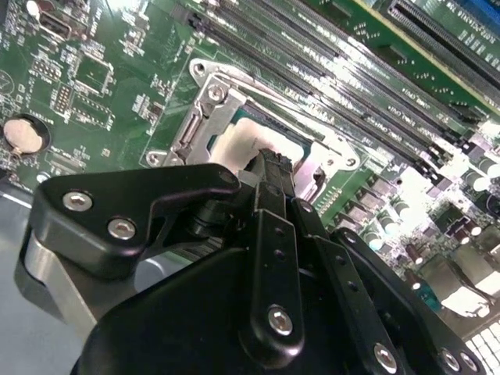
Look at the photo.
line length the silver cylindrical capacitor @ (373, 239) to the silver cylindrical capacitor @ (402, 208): 2.6 cm
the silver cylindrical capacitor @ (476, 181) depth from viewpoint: 16.7 cm
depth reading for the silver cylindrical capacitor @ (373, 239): 18.8 cm
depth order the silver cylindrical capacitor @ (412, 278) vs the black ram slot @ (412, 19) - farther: the silver cylindrical capacitor
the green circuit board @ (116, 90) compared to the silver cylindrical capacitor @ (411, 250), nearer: the green circuit board
